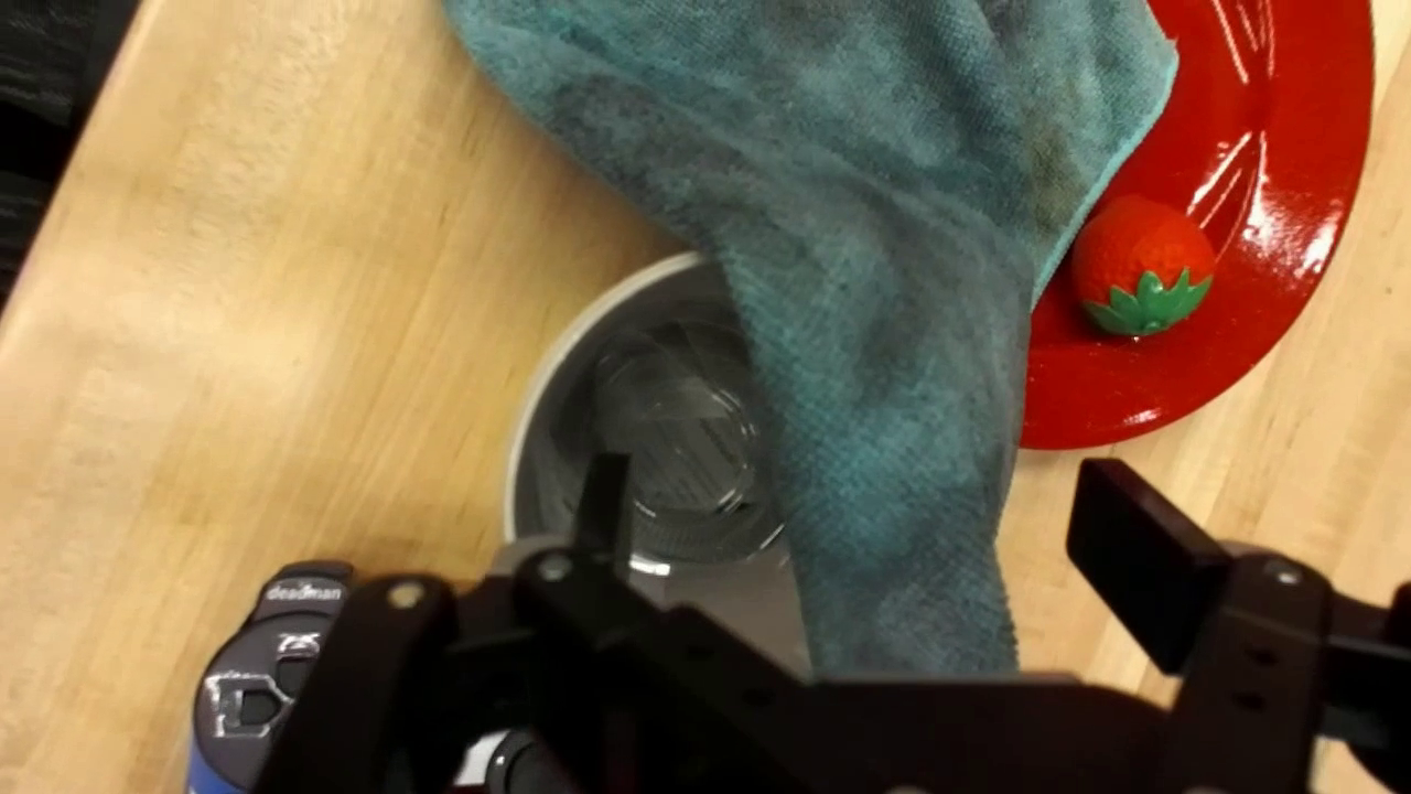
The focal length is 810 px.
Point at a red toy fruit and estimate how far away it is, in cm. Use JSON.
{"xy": [1142, 266], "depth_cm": 26.9}
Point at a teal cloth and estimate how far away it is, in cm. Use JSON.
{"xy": [872, 309], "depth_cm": 14.4}
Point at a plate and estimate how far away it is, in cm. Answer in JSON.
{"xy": [1312, 188], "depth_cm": 30.4}
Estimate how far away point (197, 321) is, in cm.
24.0
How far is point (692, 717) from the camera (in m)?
0.08
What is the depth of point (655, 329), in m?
0.21
